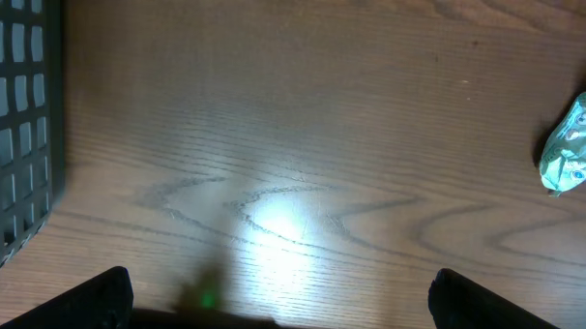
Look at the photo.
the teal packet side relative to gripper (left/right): right
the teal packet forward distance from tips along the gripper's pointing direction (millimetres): 206
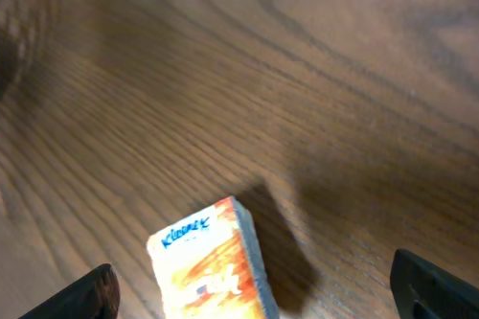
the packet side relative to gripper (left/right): left
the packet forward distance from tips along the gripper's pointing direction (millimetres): 27
